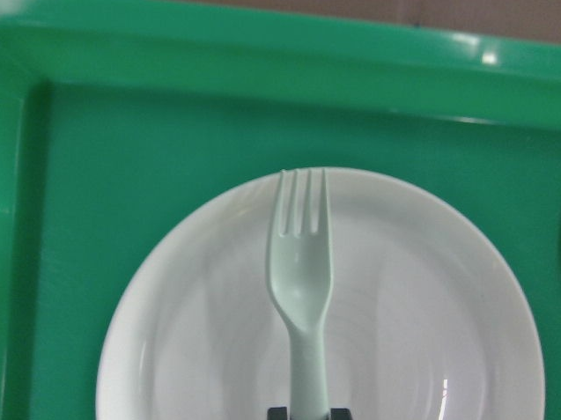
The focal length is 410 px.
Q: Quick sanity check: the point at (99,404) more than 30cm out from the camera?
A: No.
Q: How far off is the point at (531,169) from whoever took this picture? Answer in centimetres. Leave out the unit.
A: 19.4
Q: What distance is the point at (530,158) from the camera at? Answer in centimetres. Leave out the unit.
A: 19.4
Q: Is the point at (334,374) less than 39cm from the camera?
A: Yes.
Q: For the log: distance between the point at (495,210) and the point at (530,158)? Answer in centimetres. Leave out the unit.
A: 3.0
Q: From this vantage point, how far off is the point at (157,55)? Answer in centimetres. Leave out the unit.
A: 16.1
